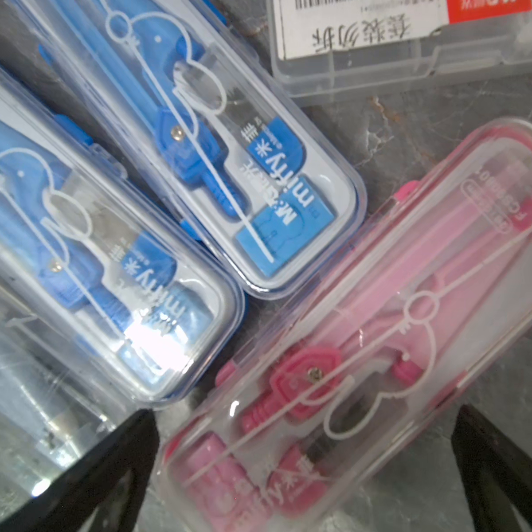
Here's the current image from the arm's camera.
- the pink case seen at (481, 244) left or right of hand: right
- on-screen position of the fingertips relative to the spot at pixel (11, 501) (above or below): above
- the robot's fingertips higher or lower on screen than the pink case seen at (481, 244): lower
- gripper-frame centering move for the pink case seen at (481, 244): right 0.053 meters; up 0.052 meters
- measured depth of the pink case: 0.089 meters
